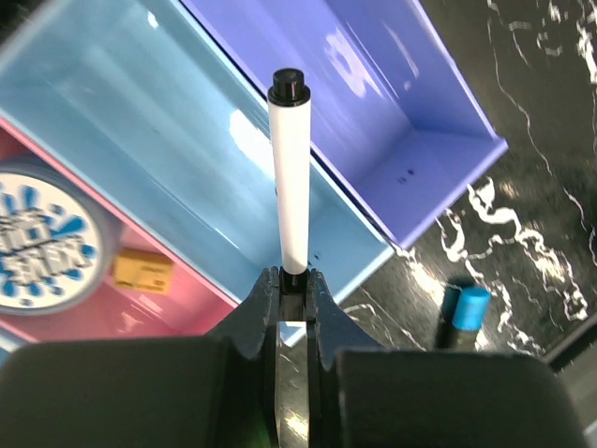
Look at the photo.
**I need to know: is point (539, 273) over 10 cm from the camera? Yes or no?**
yes

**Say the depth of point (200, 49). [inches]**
7.8 in

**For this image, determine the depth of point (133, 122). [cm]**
20.1 cm

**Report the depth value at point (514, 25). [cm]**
23.9 cm

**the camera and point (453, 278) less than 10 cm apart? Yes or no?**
no

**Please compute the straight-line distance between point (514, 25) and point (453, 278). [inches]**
7.4 in

